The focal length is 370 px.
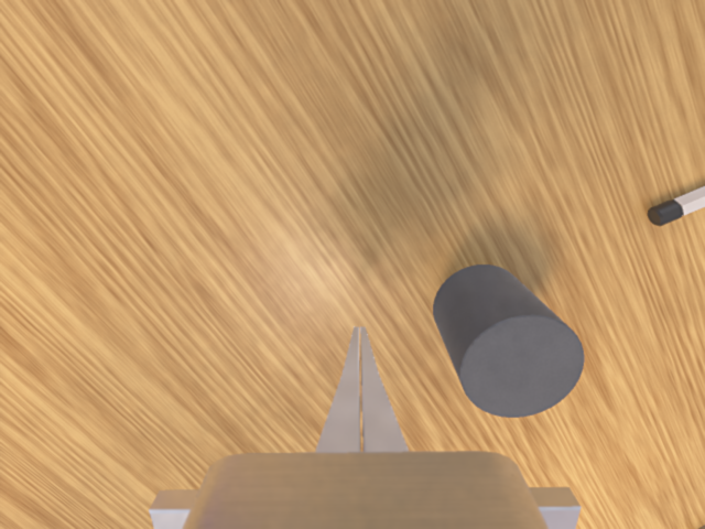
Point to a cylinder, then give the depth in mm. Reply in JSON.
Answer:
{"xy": [506, 343], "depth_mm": 154}

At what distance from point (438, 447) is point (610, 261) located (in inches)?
6.32

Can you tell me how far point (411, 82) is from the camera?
0.174 meters

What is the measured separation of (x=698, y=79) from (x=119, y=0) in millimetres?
269

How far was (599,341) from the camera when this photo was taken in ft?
0.732

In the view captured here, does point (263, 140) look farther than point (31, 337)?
No

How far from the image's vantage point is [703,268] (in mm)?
206

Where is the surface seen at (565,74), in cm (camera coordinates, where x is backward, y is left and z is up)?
(-17.3, -10.0, 8.9)

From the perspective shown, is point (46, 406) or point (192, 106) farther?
point (46, 406)

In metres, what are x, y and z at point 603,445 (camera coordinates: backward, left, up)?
(-0.252, -0.172, -0.124)

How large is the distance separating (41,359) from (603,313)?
0.343 meters

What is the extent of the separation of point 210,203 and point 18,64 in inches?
4.11

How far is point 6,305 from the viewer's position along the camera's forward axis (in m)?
0.216

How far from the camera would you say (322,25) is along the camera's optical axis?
16.6cm

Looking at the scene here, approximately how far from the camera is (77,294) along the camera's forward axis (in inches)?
8.40

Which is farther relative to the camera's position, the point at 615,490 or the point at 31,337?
the point at 615,490

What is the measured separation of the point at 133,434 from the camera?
0.819 ft

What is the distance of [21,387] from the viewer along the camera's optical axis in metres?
0.236
